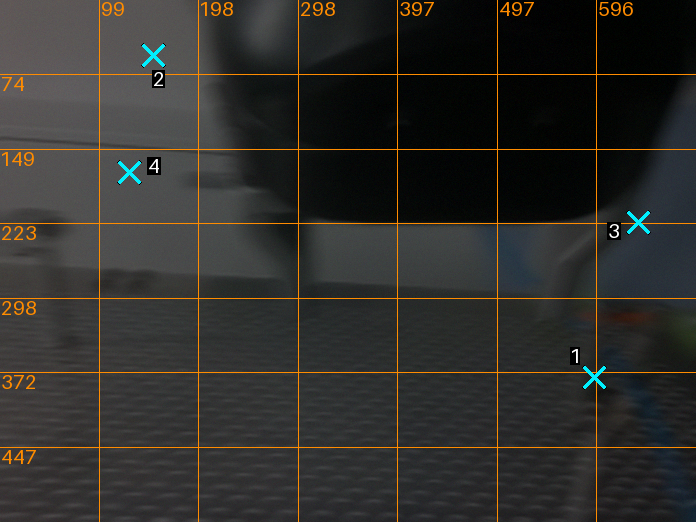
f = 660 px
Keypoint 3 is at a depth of 96.0 cm.
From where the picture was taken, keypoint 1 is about 28.7 cm away.
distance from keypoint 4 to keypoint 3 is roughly 80.6 cm
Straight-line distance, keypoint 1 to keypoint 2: 114.3 cm.
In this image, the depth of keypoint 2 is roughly 124.1 cm.
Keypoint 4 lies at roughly 111.4 cm from the camera.
